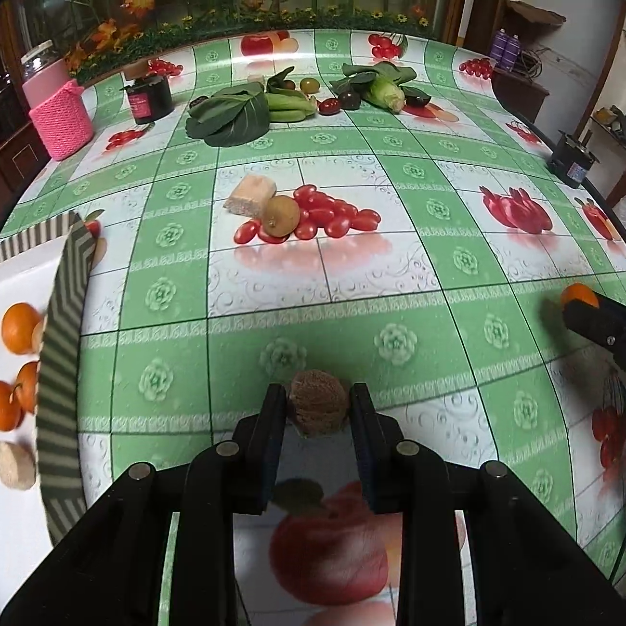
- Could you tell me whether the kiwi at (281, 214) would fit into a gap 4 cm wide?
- Yes.
